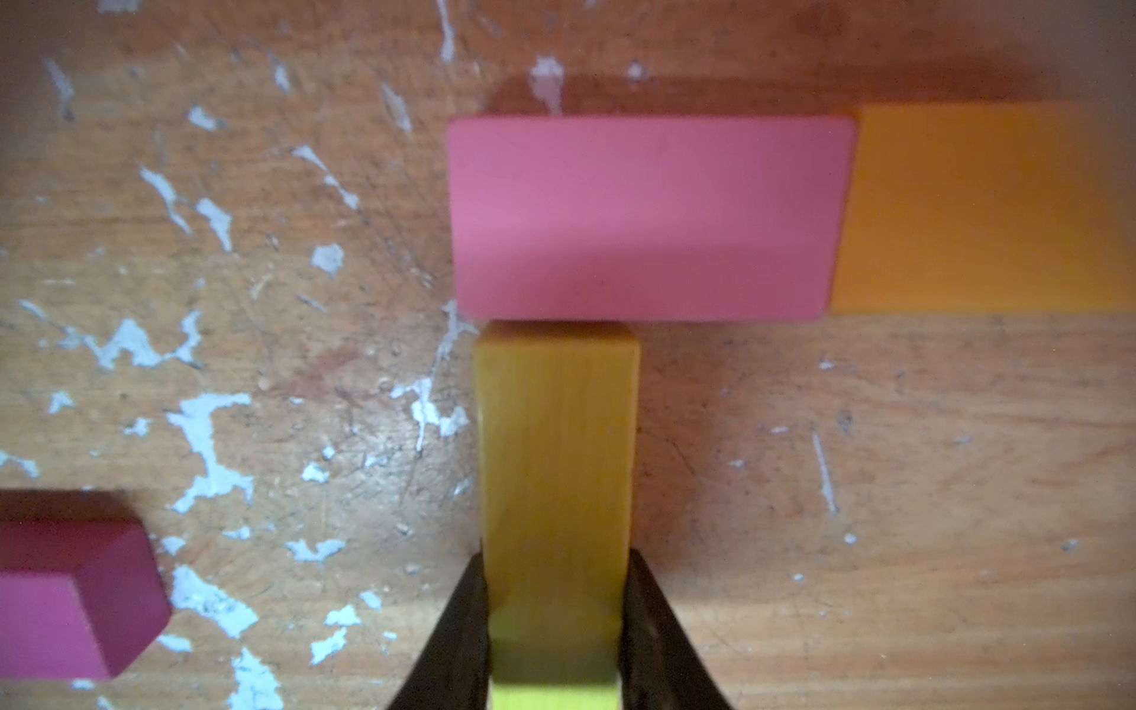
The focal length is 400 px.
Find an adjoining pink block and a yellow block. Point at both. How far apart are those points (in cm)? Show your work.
Adjoining pink block: pixel (84, 604), depth: about 8.5 cm
Yellow block: pixel (538, 604), depth: about 8.0 cm
Offset across the image: about 9.8 cm
Depth offset = 8.5 - 8.0 = 0.5 cm
Total distance = sqrt(offset across the image^2 + depth offset^2) = sqrt(9.8^2 + 0.5^2) = 9.8 cm
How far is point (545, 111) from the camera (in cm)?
7.4
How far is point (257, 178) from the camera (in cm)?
7.8
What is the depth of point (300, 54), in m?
0.07
